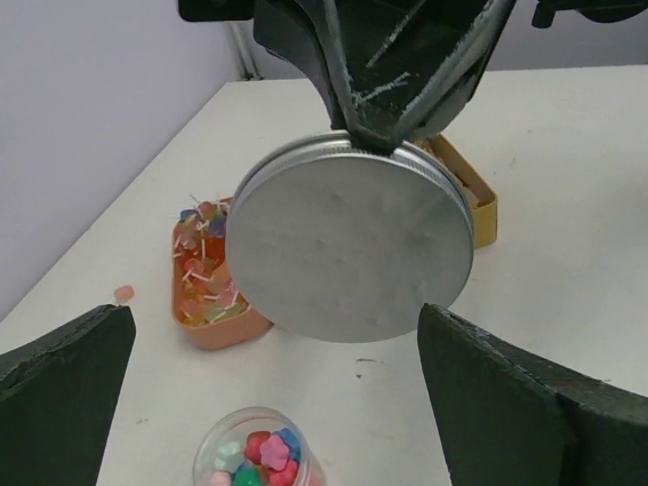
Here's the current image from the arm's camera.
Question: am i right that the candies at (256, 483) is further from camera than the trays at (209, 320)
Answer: nope

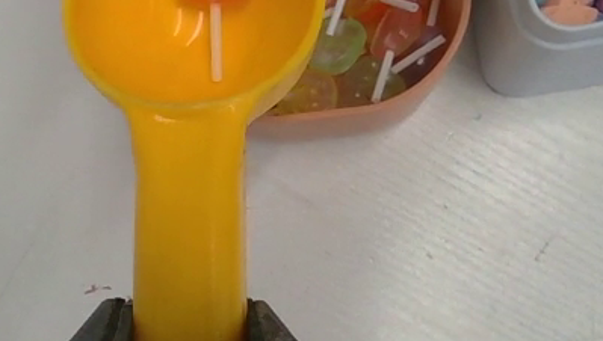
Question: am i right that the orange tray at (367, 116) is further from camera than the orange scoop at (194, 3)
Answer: yep

